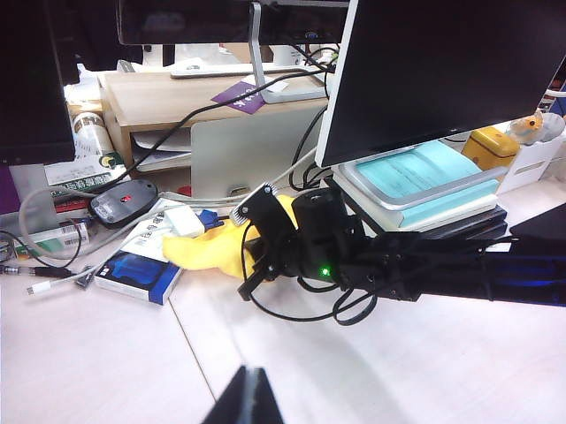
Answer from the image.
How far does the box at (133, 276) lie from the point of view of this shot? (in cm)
54.1cm.
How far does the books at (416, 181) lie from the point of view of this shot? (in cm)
69.3cm.
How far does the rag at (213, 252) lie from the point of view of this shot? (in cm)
58.1cm.
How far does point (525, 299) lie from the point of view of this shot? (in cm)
34.6cm.
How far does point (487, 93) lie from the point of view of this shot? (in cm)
64.4cm.
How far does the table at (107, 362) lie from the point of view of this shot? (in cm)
46.9cm.
